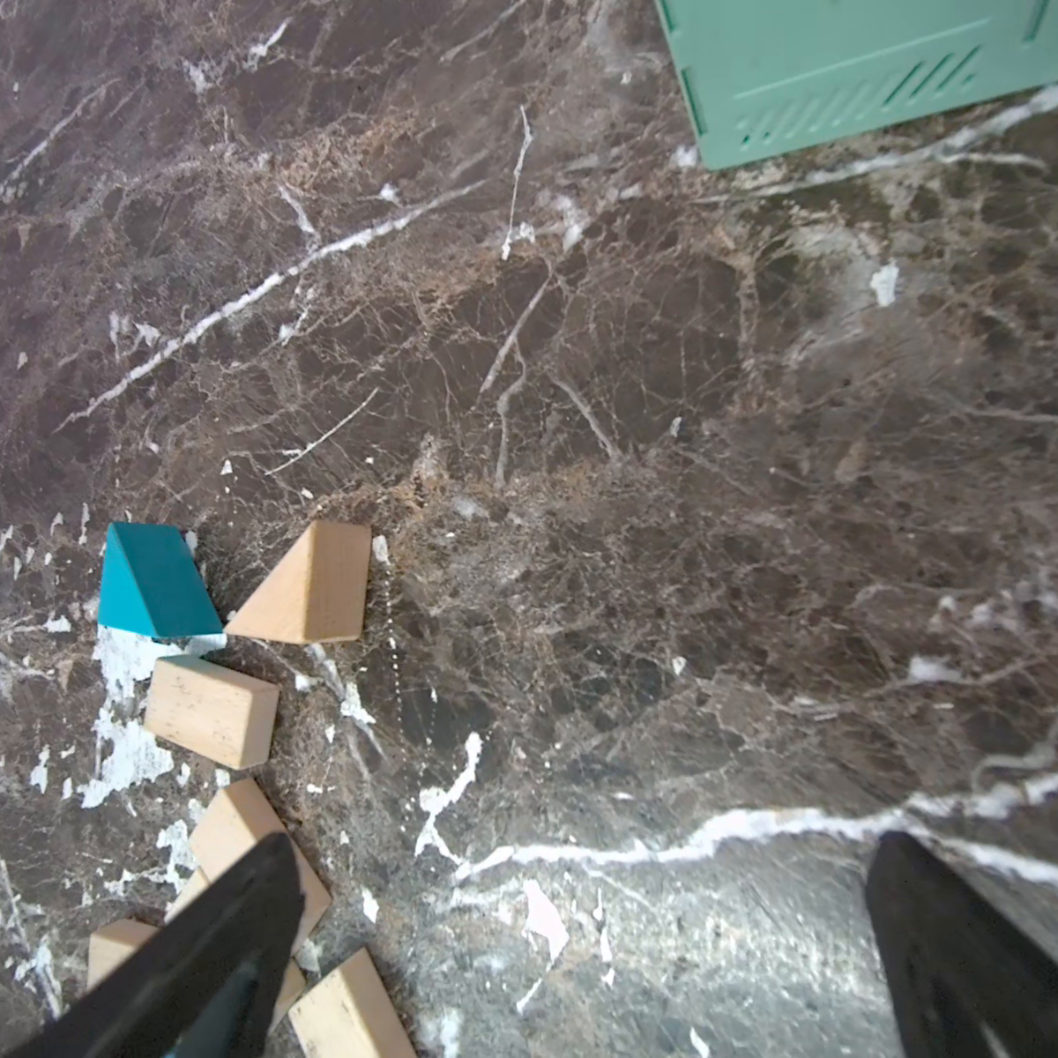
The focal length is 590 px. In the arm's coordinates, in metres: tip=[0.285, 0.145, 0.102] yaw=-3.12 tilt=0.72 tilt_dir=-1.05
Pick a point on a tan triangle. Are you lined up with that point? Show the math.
Tan triangle: at (309, 600)
Where the gripper would land if lowered straight down: (704, 759)
Error right in the image ≈ -0.128 m
Error up in the image ≈ 0.044 m
Image right, in the arm's axes = (cos(yaw), sin(yaw)) = (cos(-3.12), sin(-3.12)) = (-1.000, -0.022)
Image up, in the arm's axes = (-sin(yaw), cos(yaw)) = (0.022, -1.000)
Move = error right × image right + error up × image up = -0.128 × (-1.000, -0.022) + 0.044 × (0.022, -1.000) = (0.129, -0.041) m
Goal = tip + move = (0.285, 0.145) + (0.129, -0.041) = (0.414, 0.104) m
Length of the move = √(0.129² + (-0.041)²) = 0.135 m
Lined up (within 0.02 m)? 0.135 ≥ 0.02, so no
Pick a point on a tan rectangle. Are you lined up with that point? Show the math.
Tan rectangle: at (209, 703)
Where the gripper would land if lowered straight down: (704, 759)
Error right in the image ≈ -0.195 m
Error up in the image ≈ 0.007 m
Image right, in the arm's axes = (cos(yaw), sin(yaw)) = (cos(-3.12), sin(-3.12)) = (-1.000, -0.022)
Image up, in the arm's axes = (-sin(yaw), cos(yaw)) = (0.022, -1.000)
Move = error right × image right + error up × image up = -0.195 × (-1.000, -0.022) + 0.007 × (0.022, -1.000) = (0.195, -0.003) m
Goal = tip + move = (0.285, 0.145) + (0.195, -0.003) = (0.480, 0.142) m
Length of the move = √(0.195² + (-0.003)²) = 0.195 m
Lined up (within 0.02 m)? 0.195 ≥ 0.02, so no
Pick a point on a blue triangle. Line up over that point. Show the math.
Blue triangle: at (156, 600)
Where the gripper would land if lowered straight down: (704, 759)
Error right in the image ≈ -0.215 m
Error up in the image ≈ 0.046 m
Image right, in the arm's axes = (cos(yaw), sin(yaw)) = (cos(-3.12), sin(-3.12)) = (-1.000, -0.022)
Image up, in the arm's axes = (-sin(yaw), cos(yaw)) = (0.022, -1.000)
Move = error right × image right + error up × image up = -0.215 × (-1.000, -0.022) + 0.046 × (0.022, -1.000) = (0.216, -0.041) m
Goal = tip + move = (0.285, 0.145) + (0.216, -0.041) = (0.501, 0.104) m
Length of the move = √(0.216² + (-0.041)²) = 0.220 m
Already lined up (within 0.02 m)? 0.220 ≥ 0.02, so no
